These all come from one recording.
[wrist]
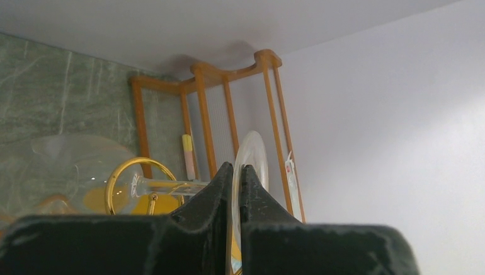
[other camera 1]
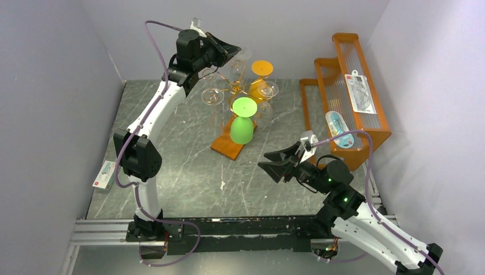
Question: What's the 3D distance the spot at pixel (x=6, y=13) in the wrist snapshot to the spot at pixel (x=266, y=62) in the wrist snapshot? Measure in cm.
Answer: 42cm

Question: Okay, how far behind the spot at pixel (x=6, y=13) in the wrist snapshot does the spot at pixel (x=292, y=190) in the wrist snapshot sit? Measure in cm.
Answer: 18cm

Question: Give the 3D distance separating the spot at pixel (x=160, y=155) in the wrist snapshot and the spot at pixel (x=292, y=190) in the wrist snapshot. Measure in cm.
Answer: 31cm

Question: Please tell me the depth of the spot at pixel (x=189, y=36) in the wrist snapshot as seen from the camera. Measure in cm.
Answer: 53cm

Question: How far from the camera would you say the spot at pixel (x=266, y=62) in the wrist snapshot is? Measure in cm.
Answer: 57cm

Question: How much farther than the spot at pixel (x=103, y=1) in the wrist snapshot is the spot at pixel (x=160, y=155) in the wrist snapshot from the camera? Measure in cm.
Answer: 27cm

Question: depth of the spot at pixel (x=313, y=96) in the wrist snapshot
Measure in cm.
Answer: 69cm

